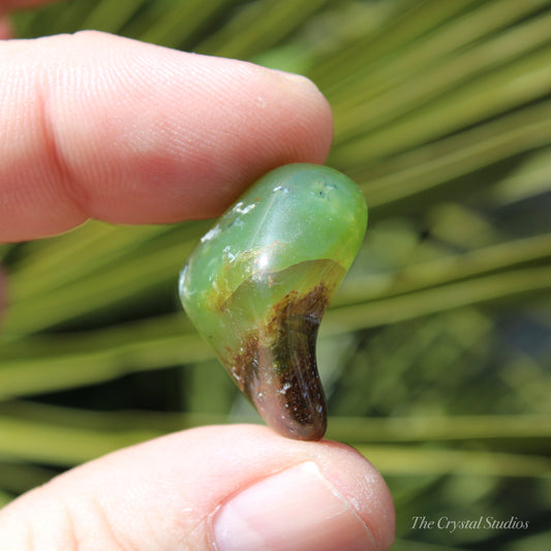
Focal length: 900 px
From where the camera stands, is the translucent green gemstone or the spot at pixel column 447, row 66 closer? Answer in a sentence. Checking the translucent green gemstone against the spot at pixel column 447, row 66, the one with less depth is the translucent green gemstone.
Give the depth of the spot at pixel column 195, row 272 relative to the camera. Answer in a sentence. From where the picture was taken, the spot at pixel column 195, row 272 is about 8.8 centimeters away.
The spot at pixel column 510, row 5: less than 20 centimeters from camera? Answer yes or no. yes
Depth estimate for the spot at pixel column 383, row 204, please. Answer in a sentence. The photo places the spot at pixel column 383, row 204 at a depth of 11.3 centimeters.
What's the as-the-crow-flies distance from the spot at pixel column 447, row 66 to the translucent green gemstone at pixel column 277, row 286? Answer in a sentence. The estimated distance from the translucent green gemstone at pixel column 277, row 286 to the spot at pixel column 447, row 66 is 4.6 centimeters.
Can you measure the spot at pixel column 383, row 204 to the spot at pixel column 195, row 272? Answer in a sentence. The distance separating the spot at pixel column 383, row 204 and the spot at pixel column 195, row 272 is roughly 3.4 centimeters.
